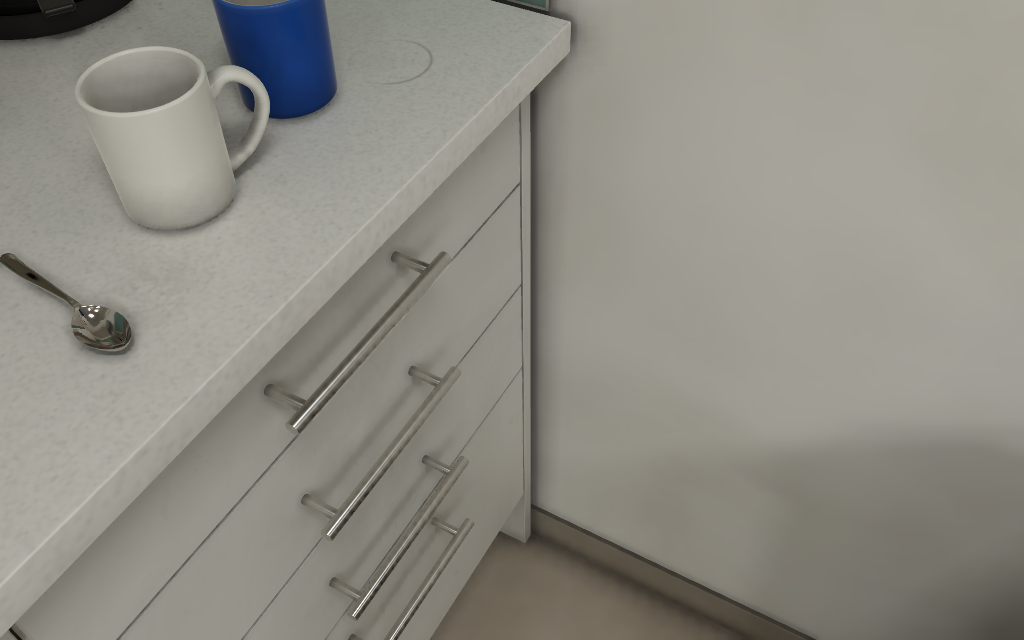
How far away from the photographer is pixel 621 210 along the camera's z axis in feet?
3.062

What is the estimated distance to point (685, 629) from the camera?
4.489 feet

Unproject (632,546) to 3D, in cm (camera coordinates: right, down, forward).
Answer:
(17.9, 33.7, 136.4)

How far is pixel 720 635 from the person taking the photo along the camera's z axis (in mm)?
1361

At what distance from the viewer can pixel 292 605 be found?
817 mm

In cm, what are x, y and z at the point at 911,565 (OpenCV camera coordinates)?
(46.7, 28.7, 107.0)

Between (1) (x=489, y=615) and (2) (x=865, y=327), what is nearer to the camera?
(2) (x=865, y=327)

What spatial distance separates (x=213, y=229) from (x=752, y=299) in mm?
539

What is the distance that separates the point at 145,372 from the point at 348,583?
442 millimetres

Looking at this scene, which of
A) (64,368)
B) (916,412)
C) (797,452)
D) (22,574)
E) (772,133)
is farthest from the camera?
(797,452)

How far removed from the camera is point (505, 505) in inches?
50.99

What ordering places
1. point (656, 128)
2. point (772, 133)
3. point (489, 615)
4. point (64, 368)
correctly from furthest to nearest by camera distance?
1. point (489, 615)
2. point (656, 128)
3. point (772, 133)
4. point (64, 368)

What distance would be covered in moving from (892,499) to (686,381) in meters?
0.257

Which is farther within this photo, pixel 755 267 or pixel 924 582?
pixel 924 582

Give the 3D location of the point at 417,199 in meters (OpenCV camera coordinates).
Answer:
(-0.069, -0.089, 0.673)

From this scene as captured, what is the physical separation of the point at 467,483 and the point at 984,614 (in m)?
0.621

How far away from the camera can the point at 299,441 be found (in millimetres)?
726

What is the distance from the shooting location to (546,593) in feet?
4.629

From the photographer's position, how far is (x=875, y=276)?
2.724 feet

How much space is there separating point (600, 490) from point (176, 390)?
0.867 m

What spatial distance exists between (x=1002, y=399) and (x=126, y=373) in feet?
2.460

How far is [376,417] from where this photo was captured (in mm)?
833

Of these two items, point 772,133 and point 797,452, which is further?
point 797,452
